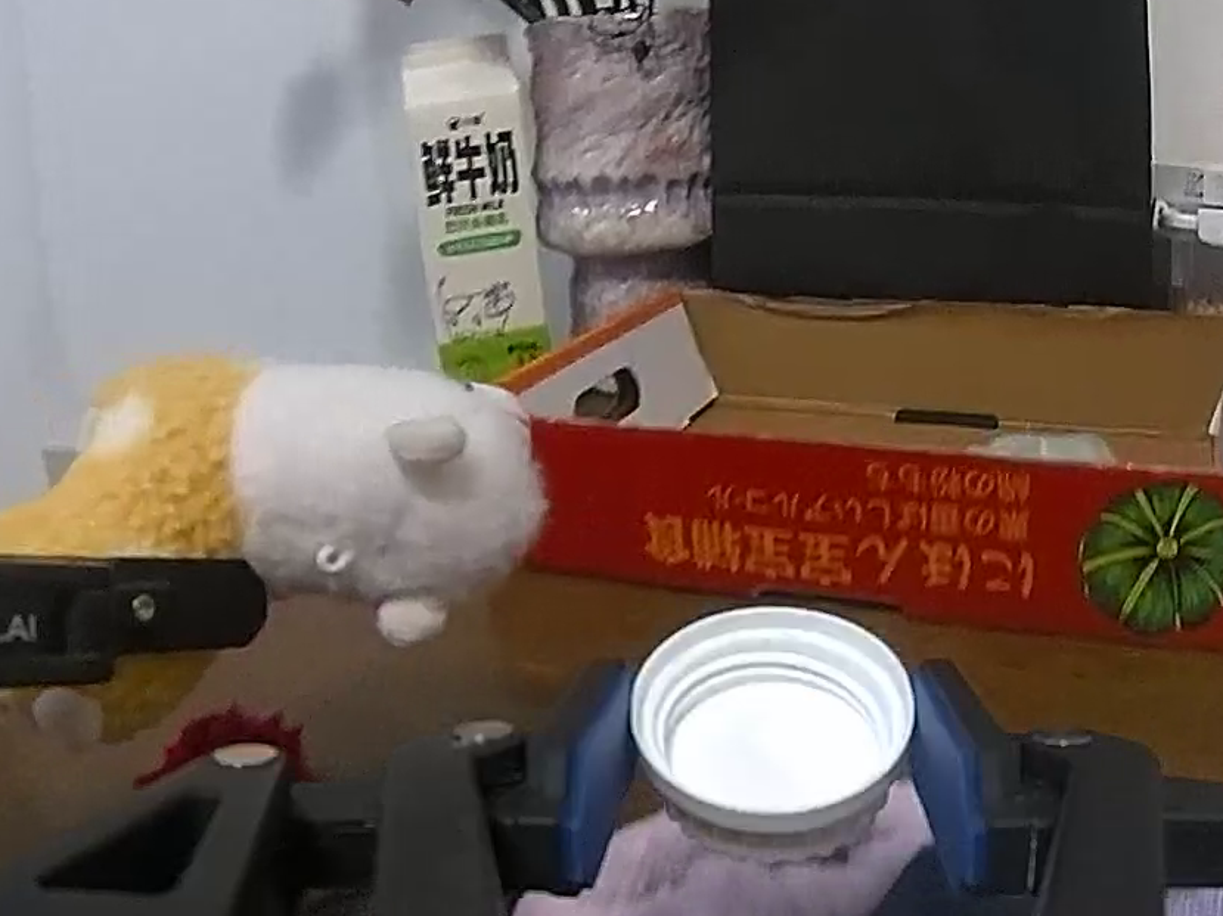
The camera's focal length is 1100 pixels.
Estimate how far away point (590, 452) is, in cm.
42.5
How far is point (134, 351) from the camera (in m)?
1.026
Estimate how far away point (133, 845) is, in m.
0.072
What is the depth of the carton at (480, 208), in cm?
66.2
